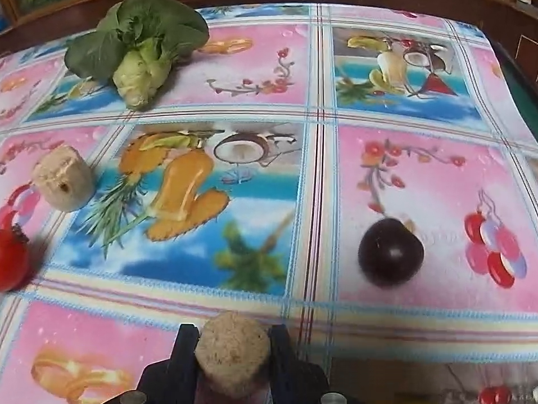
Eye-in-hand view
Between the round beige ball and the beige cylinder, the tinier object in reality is the round beige ball.
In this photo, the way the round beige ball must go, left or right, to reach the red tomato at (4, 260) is left.
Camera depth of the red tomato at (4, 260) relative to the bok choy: closer.
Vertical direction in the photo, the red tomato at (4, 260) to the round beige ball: down.
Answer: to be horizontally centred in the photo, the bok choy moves right.
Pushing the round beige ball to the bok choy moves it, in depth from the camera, farther
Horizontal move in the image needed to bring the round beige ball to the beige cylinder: left.
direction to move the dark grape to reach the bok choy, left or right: left
